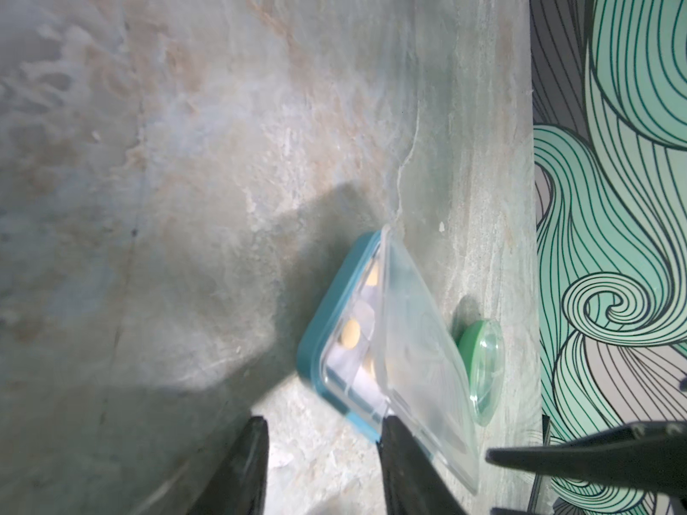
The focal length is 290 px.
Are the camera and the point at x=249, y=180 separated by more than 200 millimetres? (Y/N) N
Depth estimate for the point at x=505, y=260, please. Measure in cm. 31.3 centimetres.
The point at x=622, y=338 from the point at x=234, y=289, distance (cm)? I get 62.1 centimetres.
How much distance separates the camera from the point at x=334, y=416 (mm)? That's 125 millimetres.
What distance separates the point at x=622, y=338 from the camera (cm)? Roughly 48.2 centimetres.
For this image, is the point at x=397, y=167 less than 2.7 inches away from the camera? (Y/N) N
